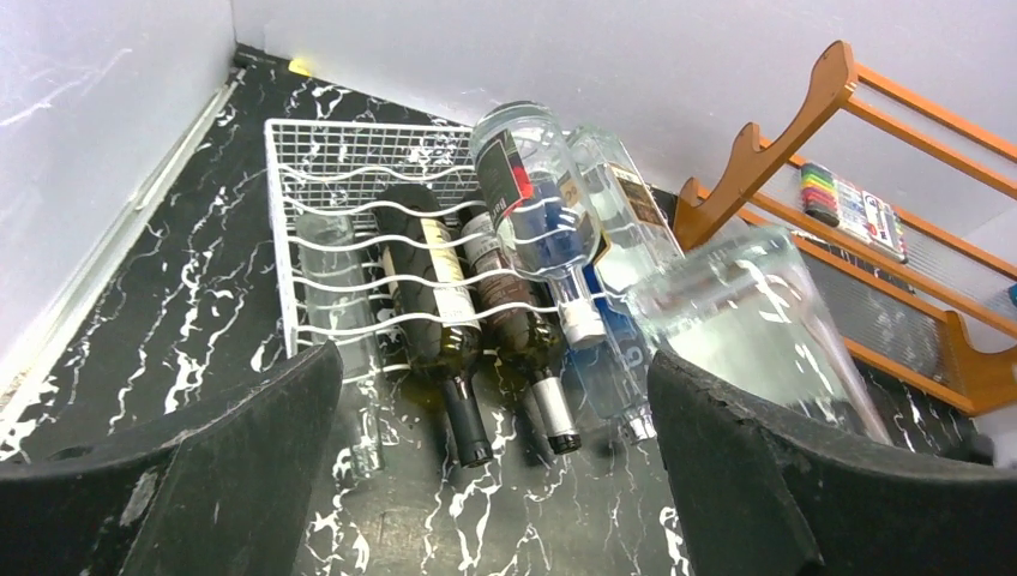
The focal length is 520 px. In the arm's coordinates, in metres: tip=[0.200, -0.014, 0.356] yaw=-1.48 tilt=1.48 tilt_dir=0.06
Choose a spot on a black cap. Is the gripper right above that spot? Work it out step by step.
Black cap: at (566, 443)
Spot straight below the gripper: (360, 543)
Gap right in the image ≈ 0.166 m
Gap up in the image ≈ 0.083 m
Image right, in the arm's axes = (cos(yaw), sin(yaw)) = (cos(-1.48), sin(-1.48)) = (0.091, -0.996)
Image up, in the arm's axes = (-sin(yaw), cos(yaw)) = (0.996, 0.091)
Move = gap right × image right + gap up × image up = 0.166 × (0.091, -0.996) + 0.083 × (0.996, 0.091) = (0.098, -0.158) m
New position = tip + move = (0.200, -0.014) + (0.098, -0.158) = (0.298, -0.172) m
Length of the move = √(0.098² + (-0.158)²) = 0.186 m
Lined up (within 0.02 m)? 0.186 ≥ 0.02, so no
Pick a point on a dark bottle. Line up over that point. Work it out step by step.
Dark bottle: at (443, 342)
Spot straight below the gripper: (360, 543)
Gap right in the image ≈ 0.044 m
Gap up in the image ≈ 0.159 m
Image right, in the arm's axes = (cos(yaw), sin(yaw)) = (cos(-1.48), sin(-1.48)) = (0.091, -0.996)
Image up, in the arm's axes = (-sin(yaw), cos(yaw)) = (0.996, 0.091)
Move = gap right × image right + gap up × image up = 0.044 × (0.091, -0.996) + 0.159 × (0.996, 0.091) = (0.162, -0.029) m
New position = tip + move = (0.200, -0.014) + (0.162, -0.029) = (0.362, -0.043) m
Length of the move = √(0.162² + (-0.029)²) = 0.165 m
Already lined up (within 0.02 m)? 0.165 ≥ 0.02, so no
